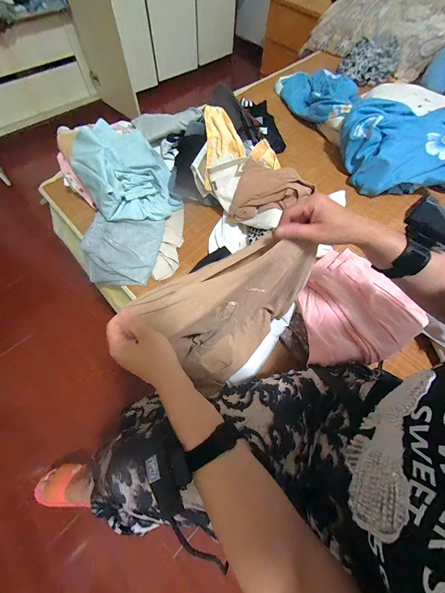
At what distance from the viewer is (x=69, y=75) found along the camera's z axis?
4.545 feet

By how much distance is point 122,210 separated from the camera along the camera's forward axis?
0.641 meters

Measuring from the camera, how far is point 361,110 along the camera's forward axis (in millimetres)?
777

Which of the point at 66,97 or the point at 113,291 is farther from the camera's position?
the point at 66,97

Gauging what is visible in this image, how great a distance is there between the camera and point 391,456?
0.196 meters

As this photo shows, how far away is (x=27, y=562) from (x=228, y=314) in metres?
1.079

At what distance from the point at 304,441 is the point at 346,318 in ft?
0.849

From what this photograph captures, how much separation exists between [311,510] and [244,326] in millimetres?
305

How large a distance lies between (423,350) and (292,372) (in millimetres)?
384

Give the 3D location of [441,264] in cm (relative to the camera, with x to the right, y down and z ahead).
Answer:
(30.1, -4.4, 32.3)

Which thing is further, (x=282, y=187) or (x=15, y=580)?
(x=15, y=580)

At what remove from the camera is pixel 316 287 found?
1.703 ft

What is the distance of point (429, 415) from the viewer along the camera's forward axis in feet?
0.597

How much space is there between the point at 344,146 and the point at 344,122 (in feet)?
0.358

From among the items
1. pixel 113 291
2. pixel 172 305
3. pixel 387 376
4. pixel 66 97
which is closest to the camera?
pixel 172 305

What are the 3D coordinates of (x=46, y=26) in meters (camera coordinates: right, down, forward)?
(-0.899, -1.379, 1.195)

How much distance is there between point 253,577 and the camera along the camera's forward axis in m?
0.201

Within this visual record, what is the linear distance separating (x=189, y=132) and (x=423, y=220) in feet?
1.941

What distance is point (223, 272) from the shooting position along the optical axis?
363mm

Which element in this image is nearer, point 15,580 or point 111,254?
point 111,254

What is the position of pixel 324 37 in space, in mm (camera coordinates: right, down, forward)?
(521, -1332, 1203)

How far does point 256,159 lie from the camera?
0.735m

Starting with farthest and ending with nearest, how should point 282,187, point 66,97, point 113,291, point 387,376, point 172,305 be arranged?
1. point 66,97
2. point 113,291
3. point 282,187
4. point 387,376
5. point 172,305
